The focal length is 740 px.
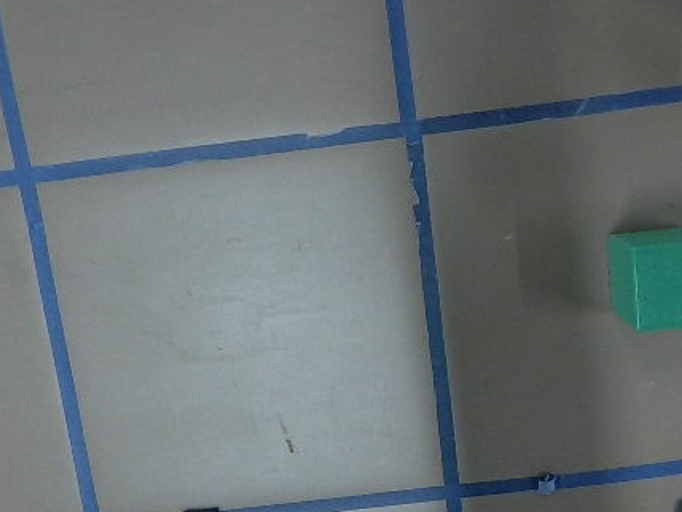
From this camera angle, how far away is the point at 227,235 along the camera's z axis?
18.31 inches

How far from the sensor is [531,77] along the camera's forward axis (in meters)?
0.436

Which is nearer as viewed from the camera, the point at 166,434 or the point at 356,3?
the point at 356,3

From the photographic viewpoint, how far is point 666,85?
1.414ft

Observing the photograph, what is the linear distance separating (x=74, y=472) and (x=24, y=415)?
50 mm

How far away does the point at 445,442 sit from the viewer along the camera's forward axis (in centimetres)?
48.0

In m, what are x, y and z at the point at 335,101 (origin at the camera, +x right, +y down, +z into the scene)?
(-0.003, -0.093, 0.446)

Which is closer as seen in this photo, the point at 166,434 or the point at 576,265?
the point at 576,265

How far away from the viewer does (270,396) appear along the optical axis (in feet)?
1.582

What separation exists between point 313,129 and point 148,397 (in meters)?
0.203

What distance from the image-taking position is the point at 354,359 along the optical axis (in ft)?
1.555

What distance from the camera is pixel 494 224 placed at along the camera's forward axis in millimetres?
453

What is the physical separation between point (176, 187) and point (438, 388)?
0.684 ft

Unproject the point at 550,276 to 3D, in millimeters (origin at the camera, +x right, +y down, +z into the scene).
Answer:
(131, 13, 456)

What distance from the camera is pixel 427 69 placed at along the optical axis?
0.439 m

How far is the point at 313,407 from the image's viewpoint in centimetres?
48.1

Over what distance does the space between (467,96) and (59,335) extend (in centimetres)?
29.8

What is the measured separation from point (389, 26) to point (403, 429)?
0.831 ft

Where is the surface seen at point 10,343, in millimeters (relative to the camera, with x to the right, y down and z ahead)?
(-211, 56, 487)

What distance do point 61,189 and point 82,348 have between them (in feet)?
0.336

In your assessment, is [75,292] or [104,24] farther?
[75,292]
